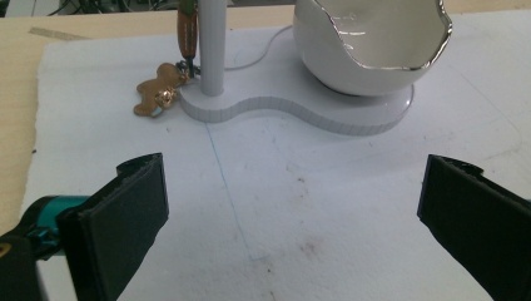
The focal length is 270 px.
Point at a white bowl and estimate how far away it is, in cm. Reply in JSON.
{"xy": [371, 42], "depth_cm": 28.5}
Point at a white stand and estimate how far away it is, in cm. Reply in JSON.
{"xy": [276, 84], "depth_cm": 26.3}
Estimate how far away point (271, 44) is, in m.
0.301
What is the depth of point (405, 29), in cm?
26.4
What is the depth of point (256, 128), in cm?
24.6
